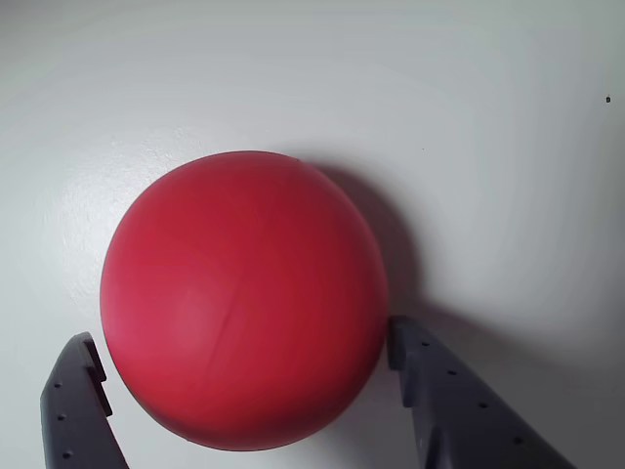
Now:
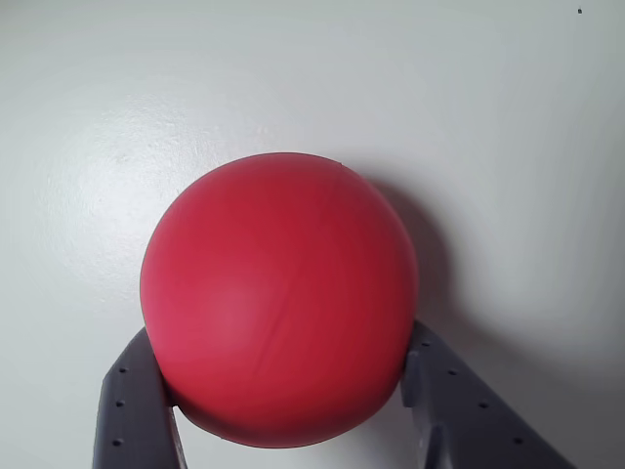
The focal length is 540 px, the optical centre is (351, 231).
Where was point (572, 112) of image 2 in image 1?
[593, 221]
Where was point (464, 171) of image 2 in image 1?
[474, 294]
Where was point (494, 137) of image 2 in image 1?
[508, 255]
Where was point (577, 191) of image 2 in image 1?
[591, 307]
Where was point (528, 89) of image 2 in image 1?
[548, 198]
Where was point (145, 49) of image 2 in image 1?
[126, 146]
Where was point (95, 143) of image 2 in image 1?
[79, 250]
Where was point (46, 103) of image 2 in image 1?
[25, 198]
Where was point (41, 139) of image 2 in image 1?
[24, 238]
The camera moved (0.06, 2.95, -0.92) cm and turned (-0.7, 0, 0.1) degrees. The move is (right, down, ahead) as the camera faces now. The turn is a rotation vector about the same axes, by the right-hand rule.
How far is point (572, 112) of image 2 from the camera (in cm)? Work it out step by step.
Same point in image 1: (593, 221)
Lens distortion: too large to triangulate
Depth by eye ≈ 13.8 cm
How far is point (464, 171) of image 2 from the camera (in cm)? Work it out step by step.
Same point in image 1: (474, 294)
Lens distortion: small
Without the rotation = (474, 294) rotated by (0.7, 0, -0.1) degrees = (474, 287)
Parallax in y = 287 - 171 = 116 px
Pixels from centre = 287 - 231 = 56 px
Depth = (focal length · move down - pixels from centre · move ahead) / parallax = (540 · 2.95 - 56 · (-0.92)) / 116 = (1593 - (-51.52)) / 116 = 1644.52 / 116 = 14.2 cm
